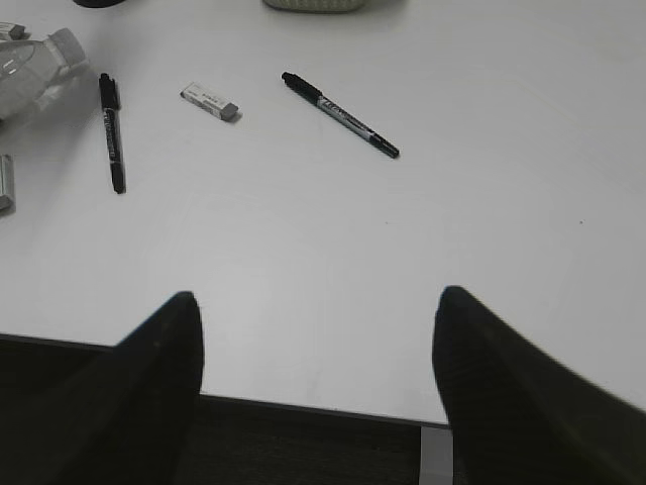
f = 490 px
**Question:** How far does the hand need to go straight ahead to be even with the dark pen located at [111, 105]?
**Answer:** 0.364 m.

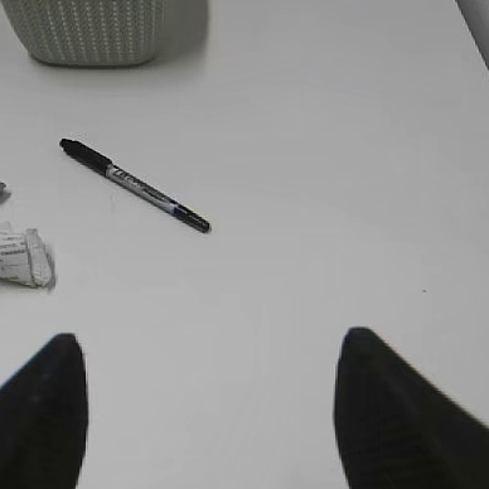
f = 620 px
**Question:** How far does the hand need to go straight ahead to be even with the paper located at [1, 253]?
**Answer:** 0.254 m.

